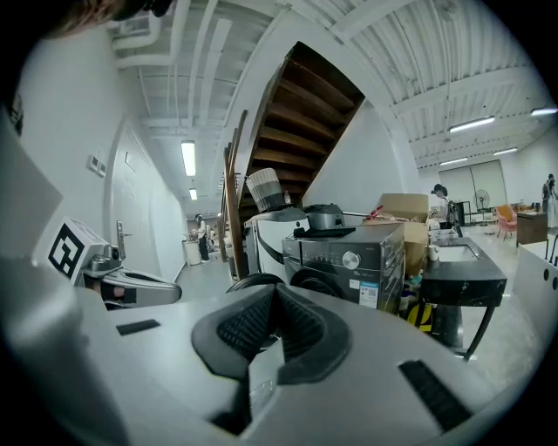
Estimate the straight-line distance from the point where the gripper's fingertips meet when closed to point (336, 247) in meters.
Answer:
0.463

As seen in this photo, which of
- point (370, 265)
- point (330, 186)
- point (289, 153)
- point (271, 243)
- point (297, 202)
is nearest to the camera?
point (370, 265)

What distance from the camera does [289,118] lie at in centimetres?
124.7

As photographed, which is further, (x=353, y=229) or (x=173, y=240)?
(x=173, y=240)

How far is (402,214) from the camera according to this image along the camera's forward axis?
1117 mm

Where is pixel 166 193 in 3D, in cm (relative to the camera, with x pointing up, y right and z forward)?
(58.5, -239.0, 222.6)

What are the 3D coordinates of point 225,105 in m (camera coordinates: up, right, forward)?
(1.514, -0.711, 1.312)

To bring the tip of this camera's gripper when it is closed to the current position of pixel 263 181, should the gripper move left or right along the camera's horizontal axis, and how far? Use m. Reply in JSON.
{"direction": "left", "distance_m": 0.162}

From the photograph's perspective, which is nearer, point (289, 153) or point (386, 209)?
point (386, 209)

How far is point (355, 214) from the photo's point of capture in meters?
1.221

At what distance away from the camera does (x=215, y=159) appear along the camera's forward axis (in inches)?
99.96

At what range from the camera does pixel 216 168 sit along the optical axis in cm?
291.8

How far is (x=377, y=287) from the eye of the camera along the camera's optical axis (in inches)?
14.39

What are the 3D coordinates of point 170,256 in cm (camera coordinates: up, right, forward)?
(-70.0, -218.5, 213.6)

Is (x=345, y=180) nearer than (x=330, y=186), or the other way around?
(x=345, y=180)

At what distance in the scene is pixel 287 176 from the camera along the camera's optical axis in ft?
6.490

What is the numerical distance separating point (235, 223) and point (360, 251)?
184.5cm

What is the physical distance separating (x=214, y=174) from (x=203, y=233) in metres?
1.856

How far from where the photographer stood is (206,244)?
3873mm

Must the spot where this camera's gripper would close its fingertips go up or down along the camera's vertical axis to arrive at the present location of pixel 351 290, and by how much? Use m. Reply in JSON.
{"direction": "down", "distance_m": 0.218}

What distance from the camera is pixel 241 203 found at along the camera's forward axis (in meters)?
1.996

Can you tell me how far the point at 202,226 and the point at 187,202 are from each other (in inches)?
41.93

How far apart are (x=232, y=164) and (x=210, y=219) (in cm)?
313.0

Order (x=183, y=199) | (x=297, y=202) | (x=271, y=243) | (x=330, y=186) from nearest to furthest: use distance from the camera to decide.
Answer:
(x=271, y=243)
(x=330, y=186)
(x=297, y=202)
(x=183, y=199)

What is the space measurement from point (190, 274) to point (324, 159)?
3732mm

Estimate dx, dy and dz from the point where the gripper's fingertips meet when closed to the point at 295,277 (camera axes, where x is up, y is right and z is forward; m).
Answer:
(-0.287, 0.100, 0.653)

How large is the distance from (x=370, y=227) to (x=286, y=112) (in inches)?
55.67
